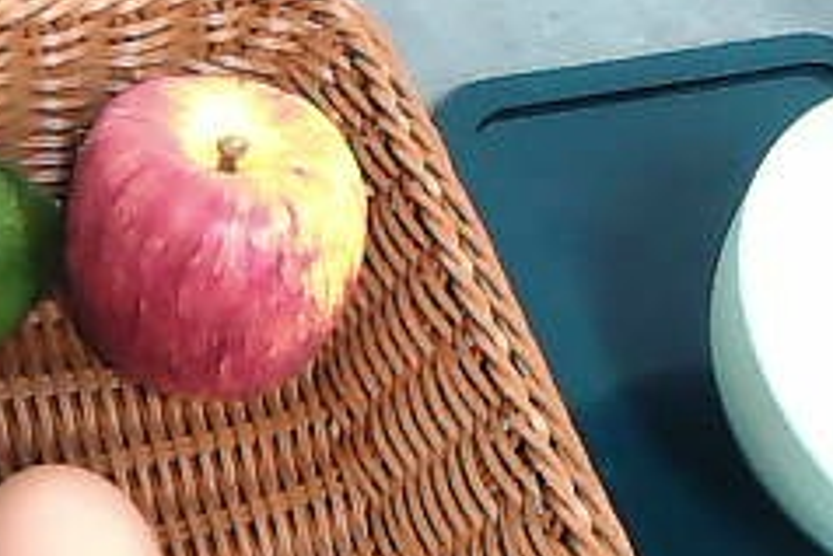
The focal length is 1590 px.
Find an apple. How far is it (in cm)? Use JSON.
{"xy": [215, 229], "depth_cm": 34.7}
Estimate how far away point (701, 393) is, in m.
0.452
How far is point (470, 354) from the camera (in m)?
0.377
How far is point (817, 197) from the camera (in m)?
0.431
